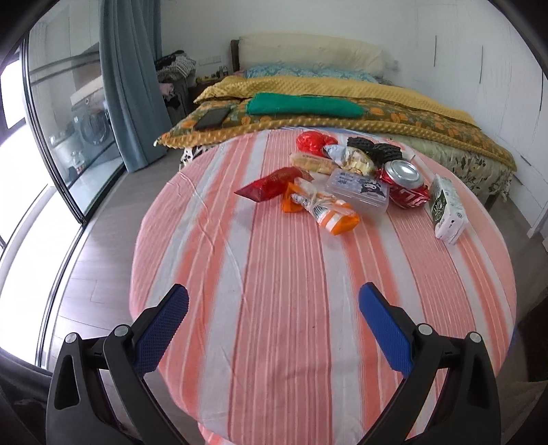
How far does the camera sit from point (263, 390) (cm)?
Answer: 13.7 cm.
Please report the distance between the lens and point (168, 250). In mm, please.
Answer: 245 mm.
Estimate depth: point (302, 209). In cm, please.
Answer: 28.9 cm.
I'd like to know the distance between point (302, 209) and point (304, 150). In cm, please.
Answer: 17.2 cm.
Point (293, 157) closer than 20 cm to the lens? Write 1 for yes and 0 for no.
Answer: 0
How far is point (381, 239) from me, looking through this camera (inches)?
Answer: 9.7 in.
